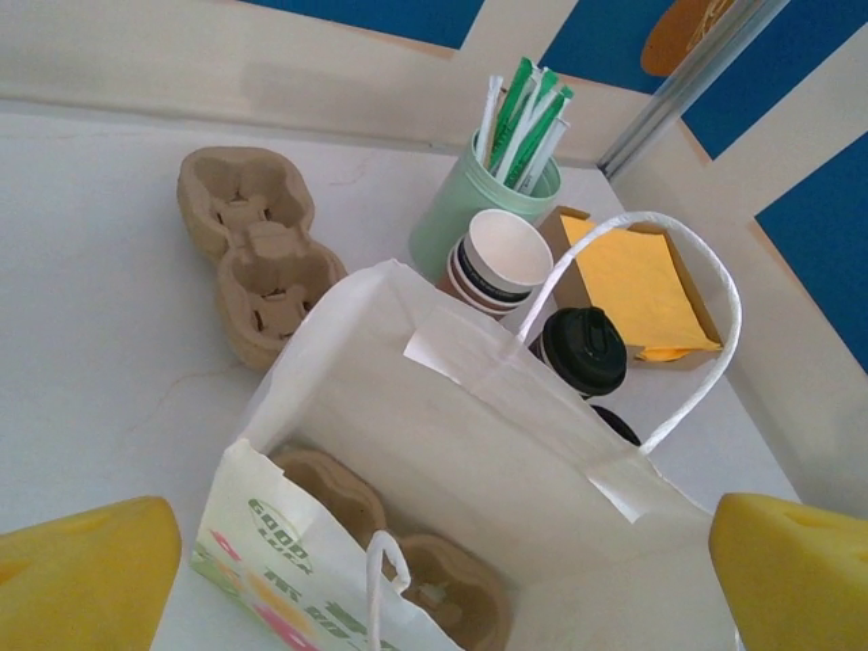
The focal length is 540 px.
> Does the carrier at pixel x=332, y=491 lie to the left of the gripper? (Y/N)
Y
> Which is it in the photo: is the carrier at pixel x=332, y=491 up or down from the coffee at pixel x=583, y=349?
down
> Please determine whether the bag at pixel x=448, y=421 exceeds 0.1 metres in straight-line distance from the gripper's fingertips. (Y/N)
Y
> Would getting the coffee at pixel x=583, y=349 to the bag at pixel x=448, y=421 involve moving it closer to the camera or farther from the camera?
closer
> Will the fingertips go beyond the carrier at pixel x=332, y=491 if the gripper is pushed forward 0.34 metres? (Y/N)
Y
> The carrier at pixel x=332, y=491 doesn't move. Which way, right or left, does the coffee at pixel x=583, y=349 need to travel in the image to reach it?
left
